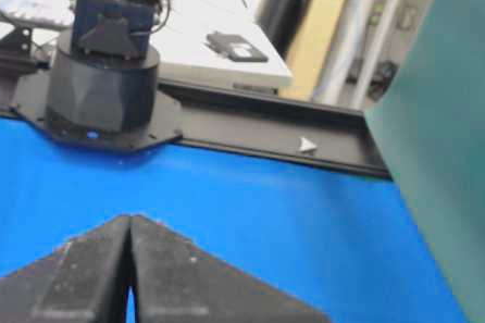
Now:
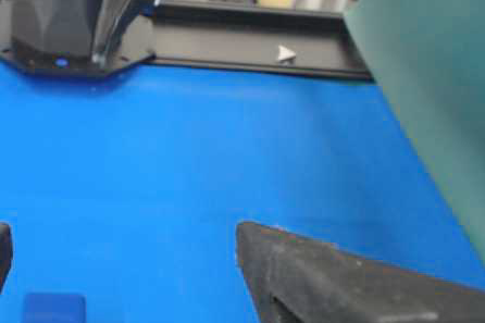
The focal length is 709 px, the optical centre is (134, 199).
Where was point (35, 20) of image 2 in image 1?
[71, 93]
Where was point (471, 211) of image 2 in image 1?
[483, 314]
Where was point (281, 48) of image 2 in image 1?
[302, 139]
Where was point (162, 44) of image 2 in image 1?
[189, 125]
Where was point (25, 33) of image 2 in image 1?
[60, 104]
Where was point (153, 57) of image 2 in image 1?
[180, 137]
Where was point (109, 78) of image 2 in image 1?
[136, 154]
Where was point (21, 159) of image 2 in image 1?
[48, 224]
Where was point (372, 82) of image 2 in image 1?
[390, 180]
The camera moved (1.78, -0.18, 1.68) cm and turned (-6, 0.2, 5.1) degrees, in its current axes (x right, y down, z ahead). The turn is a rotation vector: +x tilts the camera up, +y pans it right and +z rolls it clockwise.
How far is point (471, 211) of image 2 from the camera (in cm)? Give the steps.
In image 1: (483, 314)
Lens distortion: small
Without the rotation = (483, 314) rotated by (6, -0.2, -5.1) degrees = (482, 208)
Parallax in x = 482 - 471 = 11 px
Pixels from centre = 482 - 134 = 348 px
Depth = (focal length * move right - pixels from centre * move ahead) / parallax = (709 * 1.78 - 348 * 1.68) / 11 = (1262.02 - 584.64) / 11 = 677.38 / 11 = 61.6 cm
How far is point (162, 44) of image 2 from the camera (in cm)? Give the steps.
In image 1: (189, 125)
Lens distortion: small
Without the rotation = (189, 125) rotated by (6, -0.2, -5.1) degrees = (177, 44)
Parallax in x = 177 - 162 = 15 px
Pixels from centre = 177 - 134 = 43 px
Depth = (focal length * move right - pixels from centre * move ahead) / parallax = (709 * 1.78 - 43 * 1.68) / 15 = (1262.02 - 72.24) / 15 = 1189.78 / 15 = 79.3 cm
